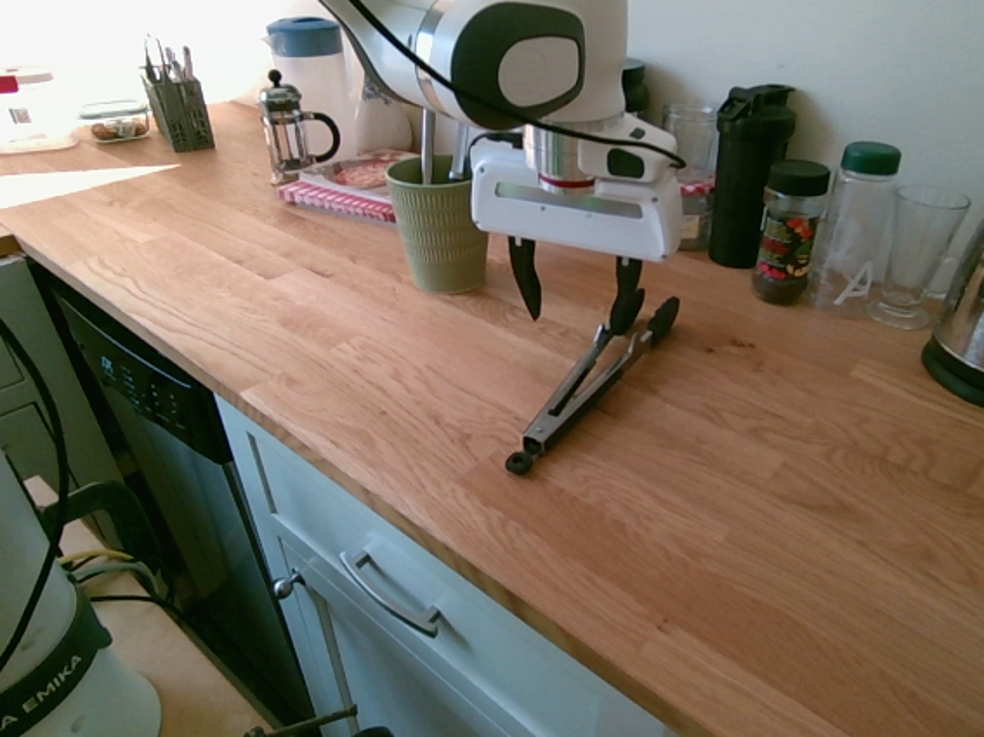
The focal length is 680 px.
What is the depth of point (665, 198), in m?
0.57
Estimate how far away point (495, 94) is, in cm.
46.9
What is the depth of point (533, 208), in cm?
63.0
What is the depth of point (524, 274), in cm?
68.3
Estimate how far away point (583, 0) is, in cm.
49.7
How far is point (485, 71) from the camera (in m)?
0.46
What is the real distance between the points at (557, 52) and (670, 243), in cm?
18.9
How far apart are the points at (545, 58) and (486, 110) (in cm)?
5.5
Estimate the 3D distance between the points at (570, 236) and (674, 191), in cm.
10.5
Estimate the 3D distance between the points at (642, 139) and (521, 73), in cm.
13.5
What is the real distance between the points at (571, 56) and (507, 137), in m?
0.14
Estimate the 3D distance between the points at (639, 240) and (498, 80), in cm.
19.9
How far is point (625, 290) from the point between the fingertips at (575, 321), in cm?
7.8
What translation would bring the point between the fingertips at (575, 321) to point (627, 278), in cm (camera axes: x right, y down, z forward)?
4.7, -3.9, -6.5
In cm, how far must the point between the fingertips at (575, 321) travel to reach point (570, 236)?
10.5
